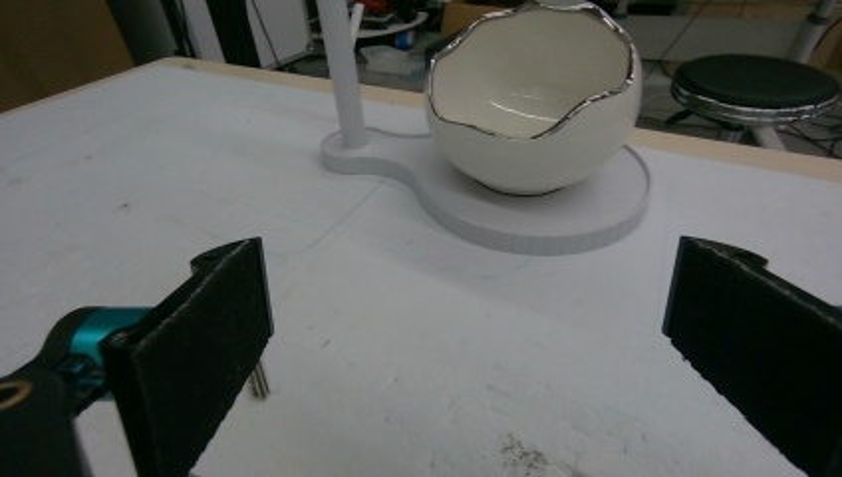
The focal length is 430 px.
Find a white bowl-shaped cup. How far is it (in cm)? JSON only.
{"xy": [533, 102], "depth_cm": 32.4}
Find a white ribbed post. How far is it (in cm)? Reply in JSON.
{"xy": [348, 94], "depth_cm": 33.2}
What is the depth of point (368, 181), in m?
0.338
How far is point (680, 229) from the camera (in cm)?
28.1
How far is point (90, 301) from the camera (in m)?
0.252
